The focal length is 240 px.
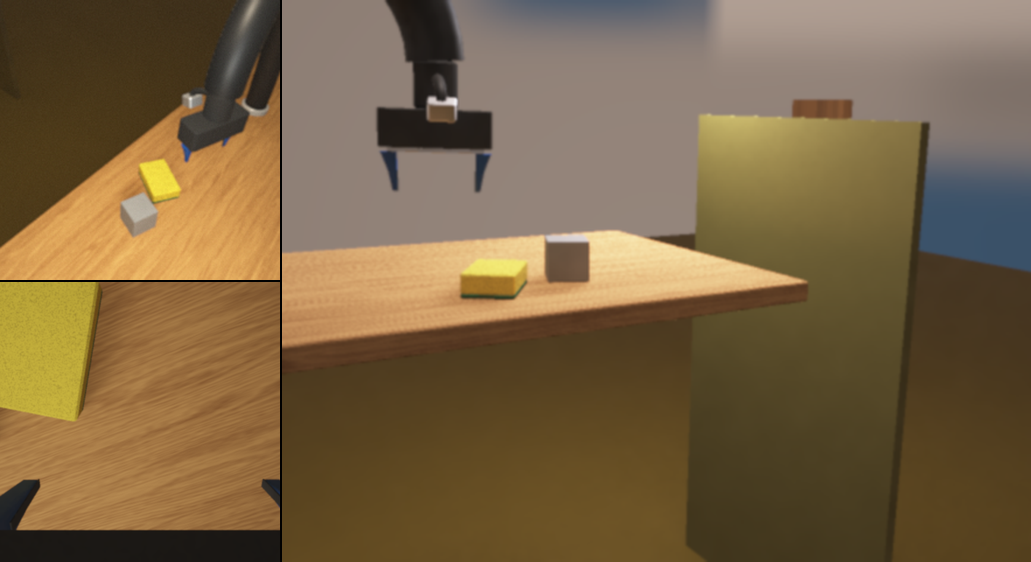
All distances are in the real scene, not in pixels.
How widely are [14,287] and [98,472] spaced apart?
17.4 cm

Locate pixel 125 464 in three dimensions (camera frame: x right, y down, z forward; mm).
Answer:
(-15, 44, 247)

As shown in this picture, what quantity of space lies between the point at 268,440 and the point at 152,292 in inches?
7.06

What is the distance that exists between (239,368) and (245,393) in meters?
0.025

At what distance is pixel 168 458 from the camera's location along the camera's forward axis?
0.813ft

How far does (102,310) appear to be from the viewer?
0.662 ft

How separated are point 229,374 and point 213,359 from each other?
0.066 feet

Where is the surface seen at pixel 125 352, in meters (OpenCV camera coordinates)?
(-0.013, -0.062, 0.213)

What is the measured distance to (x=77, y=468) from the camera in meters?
0.245

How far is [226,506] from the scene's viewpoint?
0.885ft

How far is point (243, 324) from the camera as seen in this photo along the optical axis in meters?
0.213

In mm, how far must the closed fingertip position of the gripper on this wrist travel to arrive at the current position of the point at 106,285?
167

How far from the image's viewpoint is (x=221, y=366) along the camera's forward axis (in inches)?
8.77

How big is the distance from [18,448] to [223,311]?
0.746ft

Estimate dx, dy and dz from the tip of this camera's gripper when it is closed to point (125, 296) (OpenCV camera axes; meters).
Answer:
(-0.017, -0.132, 0.090)

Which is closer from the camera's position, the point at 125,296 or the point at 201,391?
the point at 125,296

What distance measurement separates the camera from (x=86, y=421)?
0.230 metres

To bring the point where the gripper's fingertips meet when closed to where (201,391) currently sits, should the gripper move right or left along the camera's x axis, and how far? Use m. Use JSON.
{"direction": "right", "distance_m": 0.052}

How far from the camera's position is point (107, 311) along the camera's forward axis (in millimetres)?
202

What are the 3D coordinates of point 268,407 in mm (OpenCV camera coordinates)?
(123, -14, 238)

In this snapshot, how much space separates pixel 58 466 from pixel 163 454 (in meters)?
0.108

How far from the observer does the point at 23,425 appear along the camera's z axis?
0.228 metres
